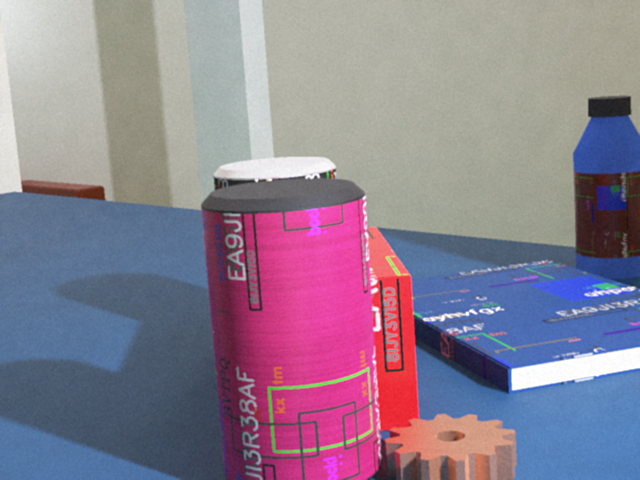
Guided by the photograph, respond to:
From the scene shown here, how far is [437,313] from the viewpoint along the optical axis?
0.643 m

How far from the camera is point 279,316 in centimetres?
40.2

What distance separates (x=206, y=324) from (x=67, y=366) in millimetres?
109

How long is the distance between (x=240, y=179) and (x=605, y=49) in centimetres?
295.4

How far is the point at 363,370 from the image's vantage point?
0.420 metres

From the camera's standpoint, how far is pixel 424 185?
3.180m

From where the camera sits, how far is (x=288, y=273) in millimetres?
399

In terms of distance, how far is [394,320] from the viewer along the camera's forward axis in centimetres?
48.2

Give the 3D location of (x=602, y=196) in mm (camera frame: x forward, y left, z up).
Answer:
(752, -200, 31)

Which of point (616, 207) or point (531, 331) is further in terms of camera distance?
point (616, 207)

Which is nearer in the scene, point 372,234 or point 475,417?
point 475,417

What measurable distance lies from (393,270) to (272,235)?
0.110 metres

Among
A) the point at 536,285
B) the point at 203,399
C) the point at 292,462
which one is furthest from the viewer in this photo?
the point at 536,285

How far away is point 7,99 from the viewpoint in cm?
156.4

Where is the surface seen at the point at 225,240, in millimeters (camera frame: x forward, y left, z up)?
(405, 36, 0)

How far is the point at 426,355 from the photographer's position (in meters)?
0.606

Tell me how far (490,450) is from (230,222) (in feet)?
0.450

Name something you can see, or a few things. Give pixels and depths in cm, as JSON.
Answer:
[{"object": "book", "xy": [530, 324], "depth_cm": 60.4}, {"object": "can", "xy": [293, 329], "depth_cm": 40.2}]
